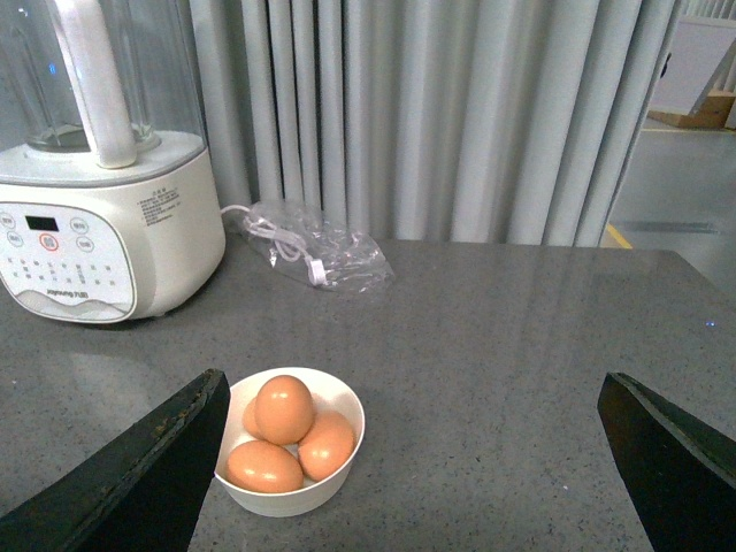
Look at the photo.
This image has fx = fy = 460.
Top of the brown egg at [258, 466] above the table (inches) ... 1.6
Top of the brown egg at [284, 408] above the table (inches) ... 3.2
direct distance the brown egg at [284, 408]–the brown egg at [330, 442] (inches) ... 1.7
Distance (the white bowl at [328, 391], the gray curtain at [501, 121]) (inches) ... 17.7
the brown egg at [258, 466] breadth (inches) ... 1.4
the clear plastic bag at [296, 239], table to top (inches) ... 2.1
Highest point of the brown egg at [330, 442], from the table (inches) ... 1.7
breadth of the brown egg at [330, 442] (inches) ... 1.4
